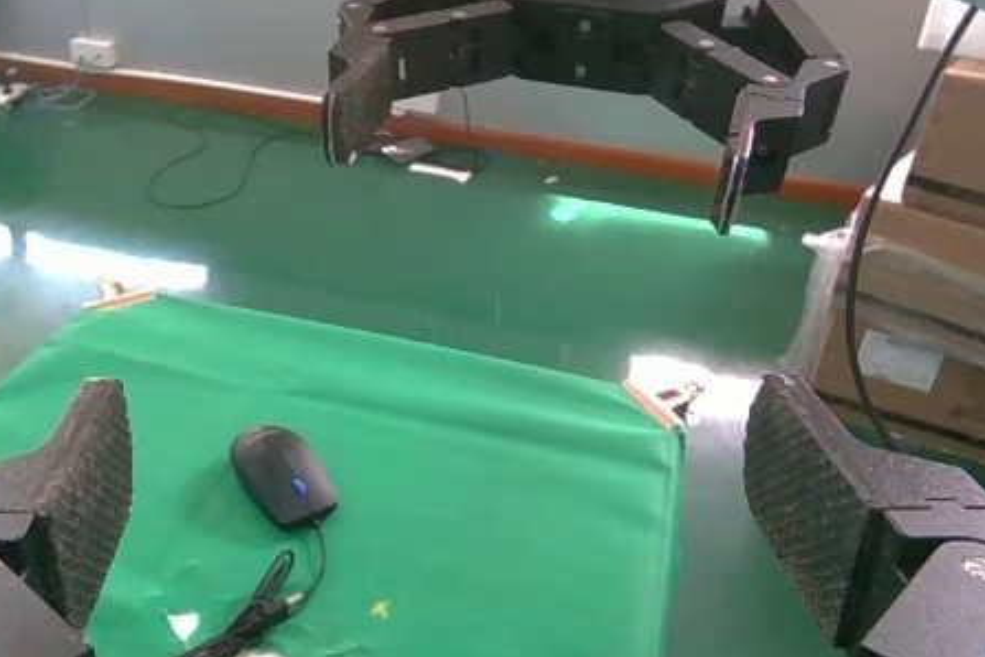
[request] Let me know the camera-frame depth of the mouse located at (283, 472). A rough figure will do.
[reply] 72cm
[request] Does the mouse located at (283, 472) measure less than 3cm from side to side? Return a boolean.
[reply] false
